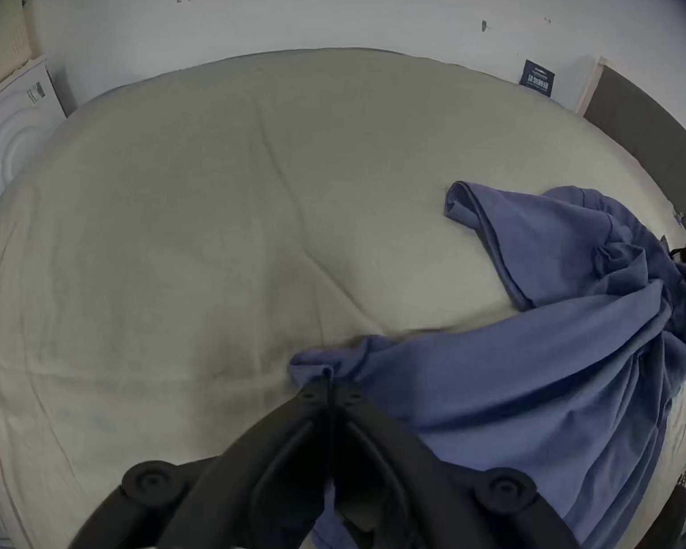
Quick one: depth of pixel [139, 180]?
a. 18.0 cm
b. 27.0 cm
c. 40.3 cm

a

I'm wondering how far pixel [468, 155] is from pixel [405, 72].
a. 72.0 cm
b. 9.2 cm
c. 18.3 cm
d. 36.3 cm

d

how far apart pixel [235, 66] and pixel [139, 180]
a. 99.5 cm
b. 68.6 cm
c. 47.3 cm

c

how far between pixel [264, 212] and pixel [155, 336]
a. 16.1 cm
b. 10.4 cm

b

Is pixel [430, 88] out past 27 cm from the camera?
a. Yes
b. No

a

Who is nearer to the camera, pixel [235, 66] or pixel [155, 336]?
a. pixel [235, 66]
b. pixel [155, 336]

b

